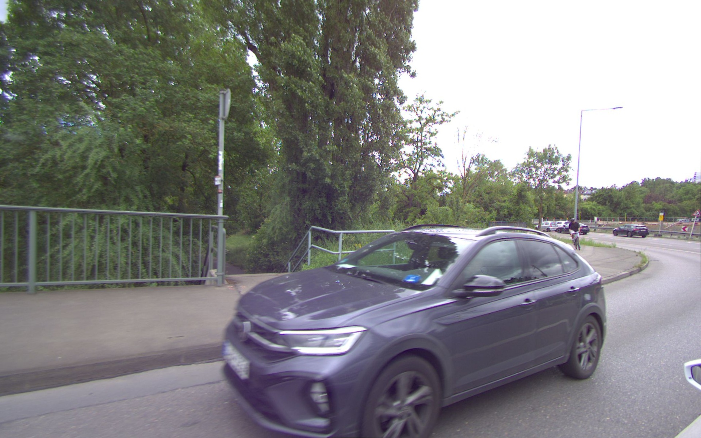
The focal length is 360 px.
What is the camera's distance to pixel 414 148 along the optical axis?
30.2 m

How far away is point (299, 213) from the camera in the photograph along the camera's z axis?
38.5ft

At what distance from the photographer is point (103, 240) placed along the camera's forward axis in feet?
23.1

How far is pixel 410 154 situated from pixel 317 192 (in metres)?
19.1

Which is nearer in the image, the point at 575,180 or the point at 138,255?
the point at 138,255

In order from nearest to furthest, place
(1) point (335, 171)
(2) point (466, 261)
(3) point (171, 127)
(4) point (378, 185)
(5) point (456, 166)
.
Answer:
(2) point (466, 261)
(3) point (171, 127)
(1) point (335, 171)
(4) point (378, 185)
(5) point (456, 166)

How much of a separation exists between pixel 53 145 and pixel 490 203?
1081 inches

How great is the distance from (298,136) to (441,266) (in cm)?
730

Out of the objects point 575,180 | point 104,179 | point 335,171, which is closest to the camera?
point 104,179

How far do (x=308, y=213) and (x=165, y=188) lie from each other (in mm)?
4068

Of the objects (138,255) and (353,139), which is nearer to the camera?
(138,255)

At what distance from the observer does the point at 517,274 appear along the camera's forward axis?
3509 mm

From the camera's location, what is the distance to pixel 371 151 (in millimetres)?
11698

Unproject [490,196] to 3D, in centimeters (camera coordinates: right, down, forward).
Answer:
(1090, -192, 2853)

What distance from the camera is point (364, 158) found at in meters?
11.9

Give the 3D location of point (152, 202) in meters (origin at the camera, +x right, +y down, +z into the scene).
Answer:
(-5.05, -0.48, 9.03)

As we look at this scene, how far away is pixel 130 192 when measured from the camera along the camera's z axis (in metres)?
7.83

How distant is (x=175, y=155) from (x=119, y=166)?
6.20 ft

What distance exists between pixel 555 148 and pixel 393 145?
30940mm

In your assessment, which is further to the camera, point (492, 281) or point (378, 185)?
point (378, 185)

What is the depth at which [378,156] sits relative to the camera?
12163 mm

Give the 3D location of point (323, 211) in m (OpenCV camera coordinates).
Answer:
(-0.97, -0.31, 11.70)

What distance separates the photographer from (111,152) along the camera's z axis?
7.26m
